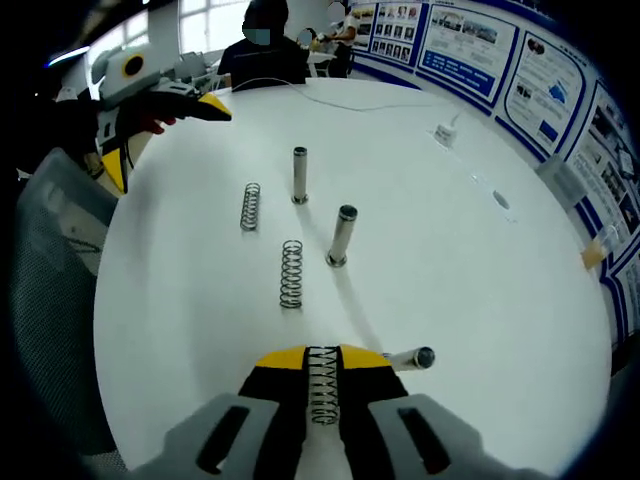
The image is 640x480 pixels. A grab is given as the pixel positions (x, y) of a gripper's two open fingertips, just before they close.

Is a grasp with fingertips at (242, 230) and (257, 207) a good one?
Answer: No

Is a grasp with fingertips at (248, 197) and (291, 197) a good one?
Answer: No

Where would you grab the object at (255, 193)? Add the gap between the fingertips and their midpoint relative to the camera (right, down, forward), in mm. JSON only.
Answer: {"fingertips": [[233, 209], [269, 206]], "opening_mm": 37, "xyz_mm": [-70, -38, 194]}

